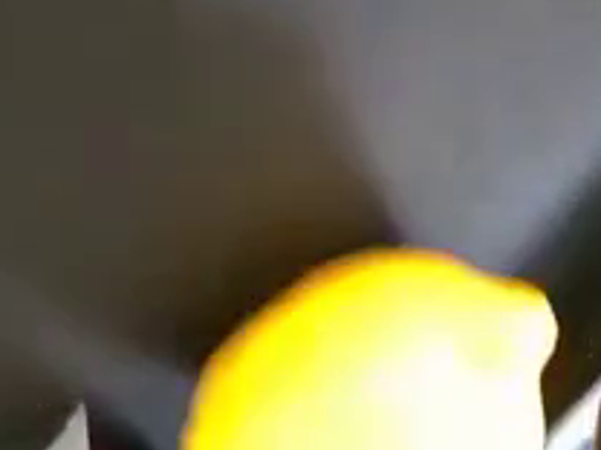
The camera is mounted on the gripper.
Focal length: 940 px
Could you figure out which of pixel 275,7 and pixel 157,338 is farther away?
Pixel 157,338
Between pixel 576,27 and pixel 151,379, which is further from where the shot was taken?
Pixel 151,379
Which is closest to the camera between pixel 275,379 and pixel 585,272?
Pixel 275,379
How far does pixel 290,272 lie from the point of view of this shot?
19.0cm
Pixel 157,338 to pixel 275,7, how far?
7.6cm
